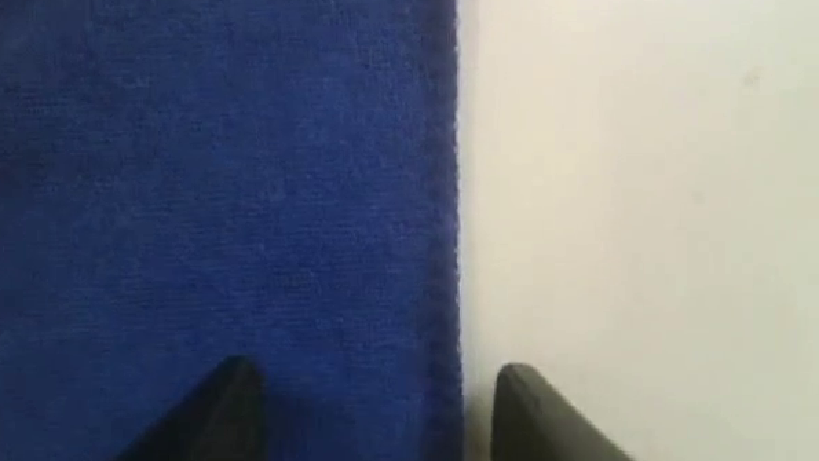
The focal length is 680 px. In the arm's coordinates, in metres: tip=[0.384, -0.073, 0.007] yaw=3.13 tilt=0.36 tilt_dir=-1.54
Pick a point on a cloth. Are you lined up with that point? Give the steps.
Cloth: pixel (185, 180)
Where the gripper would land: (373, 410)
Offset right in the image ~ -0.035 m
Offset up in the image ~ 0.041 m
Image right, in the arm's axes = (cos(yaw), sin(yaw)) = (cos(3.13), sin(3.13)) = (-1.000, 0.012)
Image up, in the arm's axes = (-sin(yaw), cos(yaw)) = (-0.012, -1.000)
Move = offset right * image right + offset up * image up = -0.035 * (-1.000, 0.012) + 0.041 * (-0.012, -1.000) = (0.035, -0.041) m
Target = tip + move = (0.384, -0.073) + (0.035, -0.041) = (0.419, -0.114) m
Length of the move = sqrt(0.035**2 + (-0.041)**2) = 0.054 m
Lined up (within 0.02 m)? 0.054 >= 0.02, so no
